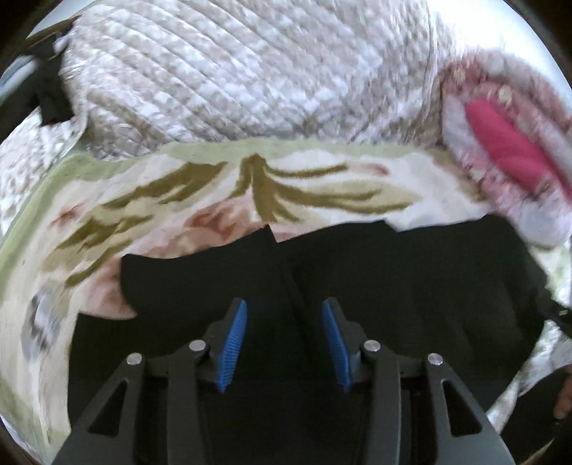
depth at point 302,145 (m): 0.345
closer to viewer point 319,311 vs point 420,170: point 319,311
measured depth of point 140,382 (m): 0.052
